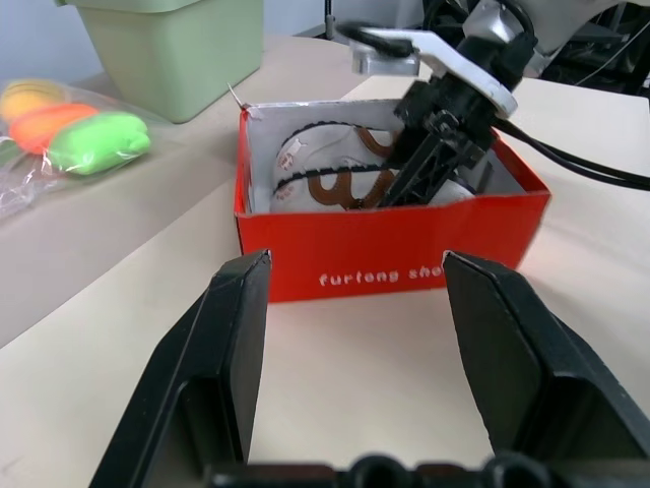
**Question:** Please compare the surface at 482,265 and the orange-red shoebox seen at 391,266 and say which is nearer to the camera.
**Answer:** The surface at 482,265.

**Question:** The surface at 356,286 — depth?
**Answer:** 27.1cm.

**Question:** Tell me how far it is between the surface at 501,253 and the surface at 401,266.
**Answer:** 6.7cm.

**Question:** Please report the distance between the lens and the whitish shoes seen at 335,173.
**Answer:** 29.0cm.

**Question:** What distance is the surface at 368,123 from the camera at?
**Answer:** 35.5cm.

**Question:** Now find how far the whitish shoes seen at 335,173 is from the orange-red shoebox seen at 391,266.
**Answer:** 8.0cm.

